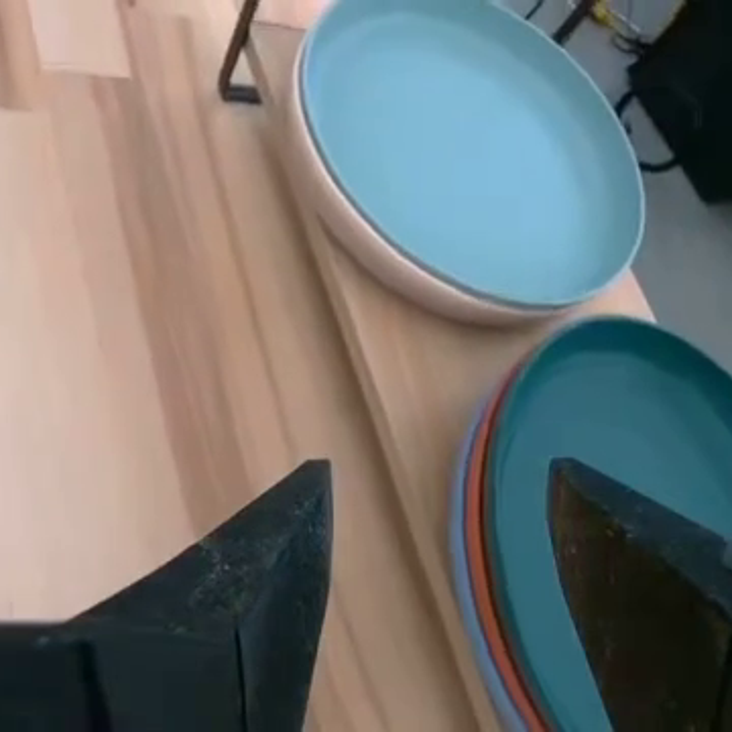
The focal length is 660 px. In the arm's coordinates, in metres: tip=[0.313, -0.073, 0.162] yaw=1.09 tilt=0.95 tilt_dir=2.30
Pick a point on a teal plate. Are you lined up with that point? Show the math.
Teal plate: pixel (623, 403)
Spot straight below the gripper: (208, 624)
Error right in the image ~ 0.153 m
Error up in the image ~ 0.093 m
Image right, in the arm's axes = (cos(yaw), sin(yaw)) = (cos(1.09), sin(1.09)) = (0.462, 0.887)
Image up, in the arm's axes = (-sin(yaw), cos(yaw)) = (-0.887, 0.462)
Move = error right * image right + error up * image up = 0.153 * (0.462, 0.887) + 0.093 * (-0.887, 0.462) = (-0.012, 0.179) m
Goal = tip + move = (0.313, -0.073) + (-0.012, 0.179) = (0.301, 0.106) m
Distance to move = sqrt((-0.012)**2 + 0.179**2) = 0.179 m
Lined up (within 0.02 m)? 0.179 >= 0.02, so no
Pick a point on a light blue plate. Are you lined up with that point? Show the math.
Light blue plate: pixel (474, 145)
Spot straight below the gripper: (208, 624)
Error right in the image ~ 0.090 m
Error up in the image ~ 0.230 m
Image right, in the arm's axes = (cos(yaw), sin(yaw)) = (cos(1.09), sin(1.09)) = (0.462, 0.887)
Image up, in the arm's axes = (-sin(yaw), cos(yaw)) = (-0.887, 0.462)
Move = error right * image right + error up * image up = 0.090 * (0.462, 0.887) + 0.230 * (-0.887, 0.462) = (-0.162, 0.186) m
Goal = tip + move = (0.313, -0.073) + (-0.162, 0.186) = (0.151, 0.113) m
Distance to move = sqrt((-0.162)**2 + 0.186**2) = 0.247 m
Lined up (within 0.02 m)? 0.247 >= 0.02, so no
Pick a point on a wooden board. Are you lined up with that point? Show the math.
Wooden board: pixel (434, 364)
Spot straight below the gripper: (208, 624)
Error right in the image ~ 0.075 m
Error up in the image ~ 0.109 m
Image right, in the arm's axes = (cos(yaw), sin(yaw)) = (cos(1.09), sin(1.09)) = (0.462, 0.887)
Image up, in the arm's axes = (-sin(yaw), cos(yaw)) = (-0.887, 0.462)
Move = error right * image right + error up * image up = 0.075 * (0.462, 0.887) + 0.109 * (-0.887, 0.462) = (-0.062, 0.117) m
Goal = tip + move = (0.313, -0.073) + (-0.062, 0.117) = (0.251, 0.044) m
Distance to move = sqrt((-0.062)**2 + 0.117**2) = 0.132 m
Lined up (within 0.02 m)? 0.132 >= 0.02, so no
